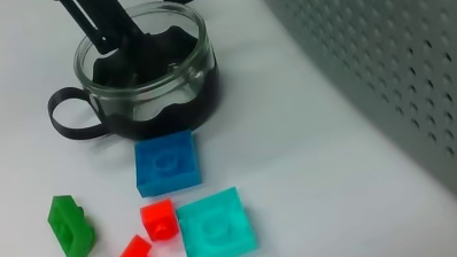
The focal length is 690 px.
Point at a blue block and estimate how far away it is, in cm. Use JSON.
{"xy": [167, 163], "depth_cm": 36.0}
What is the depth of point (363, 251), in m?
0.305
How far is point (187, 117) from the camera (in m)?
0.375
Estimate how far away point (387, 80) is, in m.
0.306
